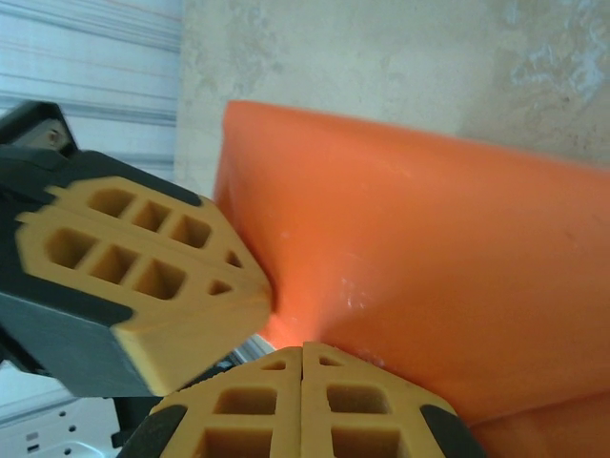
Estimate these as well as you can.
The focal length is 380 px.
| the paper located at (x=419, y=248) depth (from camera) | 0.073 m |
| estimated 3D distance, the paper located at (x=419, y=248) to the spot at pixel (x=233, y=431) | 0.046 m |
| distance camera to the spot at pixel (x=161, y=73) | 0.591 m |
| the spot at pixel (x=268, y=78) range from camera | 0.381 m |
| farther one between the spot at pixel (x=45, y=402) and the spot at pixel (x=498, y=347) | The spot at pixel (x=45, y=402) |
